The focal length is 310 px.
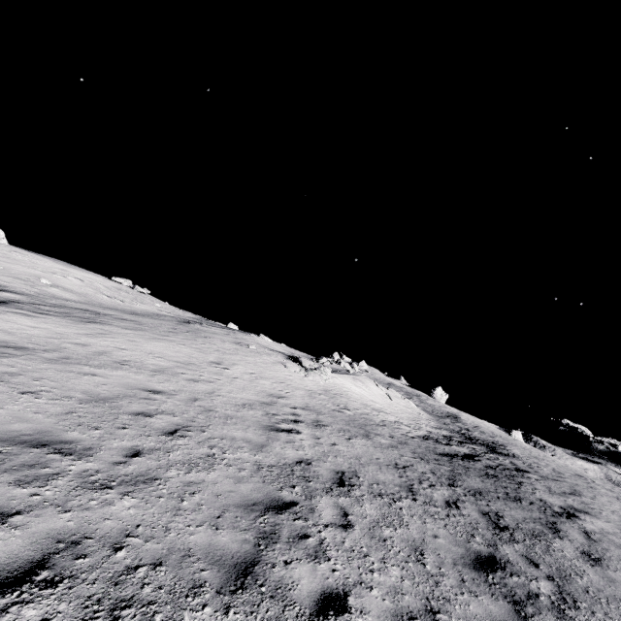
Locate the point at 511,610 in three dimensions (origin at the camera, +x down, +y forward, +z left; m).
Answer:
(4.56, 4.71, -3.06)

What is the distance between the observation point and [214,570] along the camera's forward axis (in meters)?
3.73

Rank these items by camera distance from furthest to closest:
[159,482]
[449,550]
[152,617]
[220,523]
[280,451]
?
[280,451] → [449,550] → [159,482] → [220,523] → [152,617]

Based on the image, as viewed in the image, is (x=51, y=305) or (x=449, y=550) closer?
(x=449, y=550)

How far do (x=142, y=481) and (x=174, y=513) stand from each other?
3.03 feet

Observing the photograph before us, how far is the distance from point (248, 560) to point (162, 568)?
1080 mm

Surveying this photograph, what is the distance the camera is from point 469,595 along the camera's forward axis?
477 cm

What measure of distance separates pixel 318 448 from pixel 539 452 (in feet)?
93.1

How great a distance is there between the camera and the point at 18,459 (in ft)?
15.1

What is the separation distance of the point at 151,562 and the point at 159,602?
1.77 ft

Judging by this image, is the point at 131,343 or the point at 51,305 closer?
the point at 131,343

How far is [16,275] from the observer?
18.5 meters

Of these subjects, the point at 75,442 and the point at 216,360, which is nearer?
the point at 75,442

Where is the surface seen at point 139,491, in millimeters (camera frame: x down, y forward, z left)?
(2777, 4766, 2629)

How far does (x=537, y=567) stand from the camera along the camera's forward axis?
6.26 metres

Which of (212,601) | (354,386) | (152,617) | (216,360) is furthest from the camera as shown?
(354,386)

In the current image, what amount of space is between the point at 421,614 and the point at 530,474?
1445 cm

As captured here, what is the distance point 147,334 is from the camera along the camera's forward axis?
51.5ft

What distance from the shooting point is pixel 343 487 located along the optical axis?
23.5 ft

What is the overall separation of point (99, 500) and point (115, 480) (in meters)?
0.55

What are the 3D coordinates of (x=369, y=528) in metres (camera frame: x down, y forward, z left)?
(4.06, 5.78, -1.09)

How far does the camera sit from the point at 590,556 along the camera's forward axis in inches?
295

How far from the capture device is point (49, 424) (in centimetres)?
579
